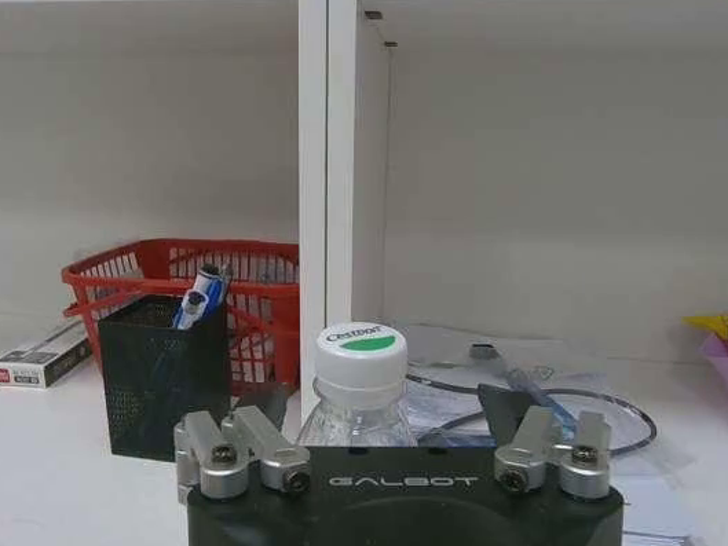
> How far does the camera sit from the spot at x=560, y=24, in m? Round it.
0.40
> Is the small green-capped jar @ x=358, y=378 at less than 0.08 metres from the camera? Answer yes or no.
no
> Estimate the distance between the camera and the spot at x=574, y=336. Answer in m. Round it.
0.62
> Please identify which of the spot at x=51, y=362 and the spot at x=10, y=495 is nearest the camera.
spot at x=10, y=495
